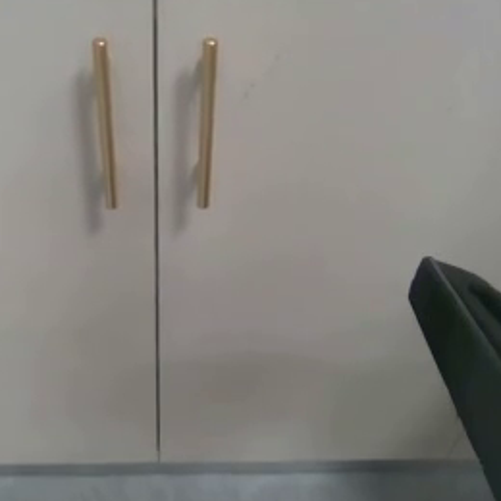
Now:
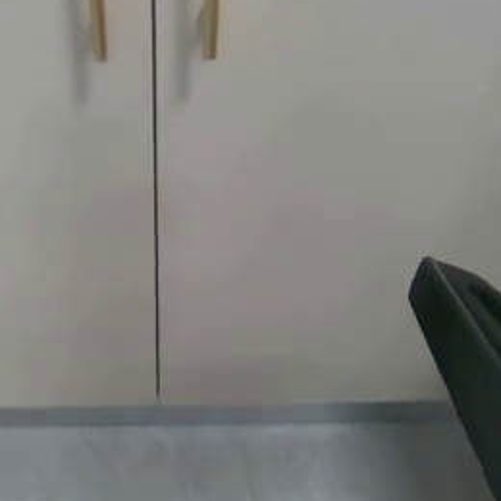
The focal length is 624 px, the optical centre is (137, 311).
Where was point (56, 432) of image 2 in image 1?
[66, 481]
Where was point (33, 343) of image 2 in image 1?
[48, 414]
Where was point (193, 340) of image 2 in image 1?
[190, 411]
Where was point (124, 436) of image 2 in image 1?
[127, 485]
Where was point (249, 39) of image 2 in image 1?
[237, 187]
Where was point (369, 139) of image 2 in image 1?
[341, 259]
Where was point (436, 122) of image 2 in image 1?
[399, 245]
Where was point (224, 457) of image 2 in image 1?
out of view
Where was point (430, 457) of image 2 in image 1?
out of view
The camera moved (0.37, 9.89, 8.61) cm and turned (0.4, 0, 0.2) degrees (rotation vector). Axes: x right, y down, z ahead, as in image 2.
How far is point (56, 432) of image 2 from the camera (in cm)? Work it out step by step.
Match in image 1: (66, 481)
Lens distortion: small
With the camera's turn undone = (66, 481) rotated by (-0.4, 0, -0.2) degrees = (66, 486)
Shift in y = 486 − 432 = 54 px
Pixels from centre = 486 − 311 = 175 px
Depth = (focal length × move down − pixels from centre × move ahead) / shift = (624 × 9.89 − 175 × 8.61) / 54 = (6171.36 − 1506.75) / 54 = 4664.61 / 54 = 86.4 cm
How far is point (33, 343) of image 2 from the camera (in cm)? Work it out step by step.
Match in image 1: (48, 414)
Lens distortion: small
With the camera's turn undone = (48, 414) rotated by (-0.4, 0, -0.2) degrees = (48, 419)
Shift in y = 419 − 343 = 76 px
Pixels from centre = 419 − 311 = 108 px
Depth = (focal length × move down − pixels from centre × move ahead) / shift = (624 × 9.89 − 108 × 8.61) / 76 = (6171.36 − 929.88) / 76 = 5241.48 / 76 = 69.0 cm
